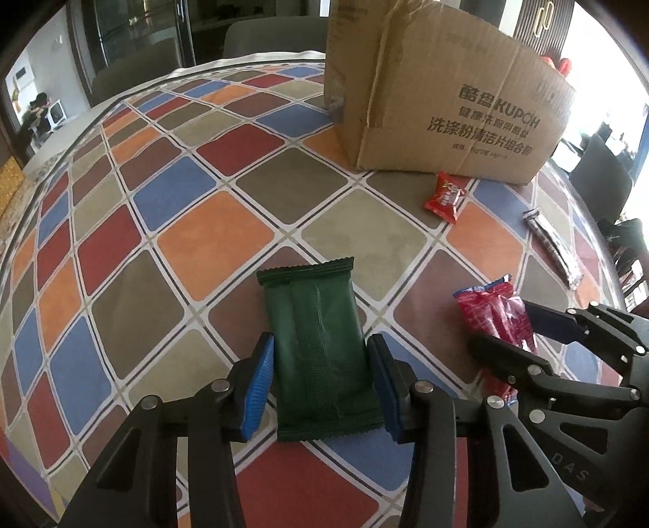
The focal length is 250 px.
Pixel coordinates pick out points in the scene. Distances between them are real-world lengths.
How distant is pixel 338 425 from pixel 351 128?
7.69 inches

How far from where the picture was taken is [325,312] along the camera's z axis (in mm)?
120

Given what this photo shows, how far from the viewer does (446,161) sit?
18.1 cm

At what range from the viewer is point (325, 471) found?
3.78 inches

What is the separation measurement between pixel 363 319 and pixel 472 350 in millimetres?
69

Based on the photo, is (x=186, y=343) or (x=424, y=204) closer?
(x=186, y=343)

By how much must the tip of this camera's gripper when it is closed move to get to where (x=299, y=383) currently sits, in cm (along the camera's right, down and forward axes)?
(-1.0, 1.4, -2.4)

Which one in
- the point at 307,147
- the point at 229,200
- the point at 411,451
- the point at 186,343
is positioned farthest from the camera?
the point at 307,147

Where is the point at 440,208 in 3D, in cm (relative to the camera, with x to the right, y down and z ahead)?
(9.0, -5.1, 17.0)

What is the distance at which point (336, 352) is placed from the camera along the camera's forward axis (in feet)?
0.37

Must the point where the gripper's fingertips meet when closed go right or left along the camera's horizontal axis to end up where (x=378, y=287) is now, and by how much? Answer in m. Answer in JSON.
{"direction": "right", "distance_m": 0.034}

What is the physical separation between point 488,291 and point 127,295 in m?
0.23

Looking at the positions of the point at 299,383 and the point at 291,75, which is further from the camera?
the point at 291,75

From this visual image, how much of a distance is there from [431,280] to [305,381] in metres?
0.10

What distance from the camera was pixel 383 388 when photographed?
0.09 metres

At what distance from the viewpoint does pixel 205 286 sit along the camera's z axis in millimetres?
139

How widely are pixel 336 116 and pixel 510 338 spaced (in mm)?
236

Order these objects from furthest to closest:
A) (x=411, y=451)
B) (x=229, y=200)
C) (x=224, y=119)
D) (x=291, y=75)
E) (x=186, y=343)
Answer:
(x=291, y=75), (x=224, y=119), (x=229, y=200), (x=186, y=343), (x=411, y=451)

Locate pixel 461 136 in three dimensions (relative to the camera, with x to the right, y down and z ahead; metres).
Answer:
(0.113, -0.112, 0.154)

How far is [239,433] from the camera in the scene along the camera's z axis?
6.0 cm

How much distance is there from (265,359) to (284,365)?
0.053 ft

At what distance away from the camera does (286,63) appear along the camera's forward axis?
1.189 feet

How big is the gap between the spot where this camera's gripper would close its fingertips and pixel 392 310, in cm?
4.5

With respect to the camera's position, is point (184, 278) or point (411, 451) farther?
point (184, 278)

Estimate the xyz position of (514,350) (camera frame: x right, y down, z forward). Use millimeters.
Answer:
(96, 37, 92)

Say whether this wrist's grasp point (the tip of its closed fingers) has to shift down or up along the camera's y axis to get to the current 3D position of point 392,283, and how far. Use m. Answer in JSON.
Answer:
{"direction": "up", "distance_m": 0.031}

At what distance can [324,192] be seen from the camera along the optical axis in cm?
17.7
